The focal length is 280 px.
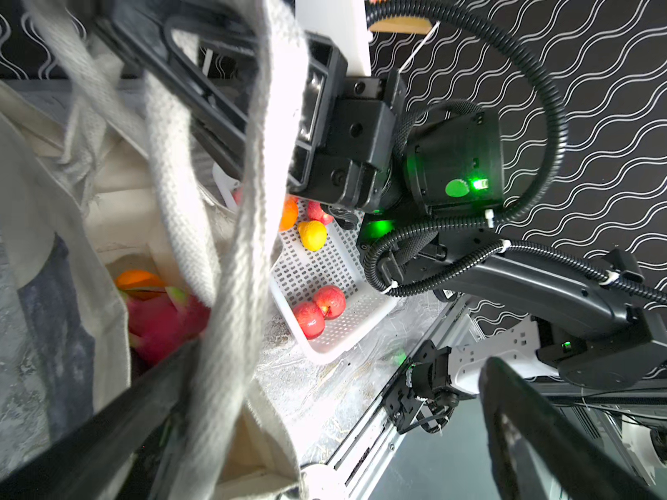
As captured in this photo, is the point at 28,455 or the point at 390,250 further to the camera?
the point at 28,455

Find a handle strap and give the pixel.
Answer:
(252,218)

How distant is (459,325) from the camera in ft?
2.450

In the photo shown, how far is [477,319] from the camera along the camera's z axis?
30.74 inches

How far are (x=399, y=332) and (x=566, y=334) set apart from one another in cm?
37.0

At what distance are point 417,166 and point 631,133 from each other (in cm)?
54.5

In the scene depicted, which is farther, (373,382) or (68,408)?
(373,382)

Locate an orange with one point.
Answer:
(138, 279)

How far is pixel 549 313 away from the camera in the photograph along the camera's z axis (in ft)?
0.812

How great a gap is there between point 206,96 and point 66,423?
432 millimetres

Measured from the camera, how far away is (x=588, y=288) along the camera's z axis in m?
0.236

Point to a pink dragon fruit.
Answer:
(157, 320)

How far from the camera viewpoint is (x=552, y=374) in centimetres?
30.4

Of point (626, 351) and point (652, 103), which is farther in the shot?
point (652, 103)

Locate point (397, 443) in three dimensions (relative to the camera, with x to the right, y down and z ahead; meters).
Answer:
(0.122, 0.335, 0.530)

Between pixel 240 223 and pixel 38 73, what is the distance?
61.9cm

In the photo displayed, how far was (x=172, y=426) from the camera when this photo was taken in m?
0.083

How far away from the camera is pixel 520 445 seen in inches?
3.04

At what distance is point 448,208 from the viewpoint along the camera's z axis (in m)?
0.199

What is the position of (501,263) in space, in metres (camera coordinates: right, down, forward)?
(0.146, 0.010, 0.234)
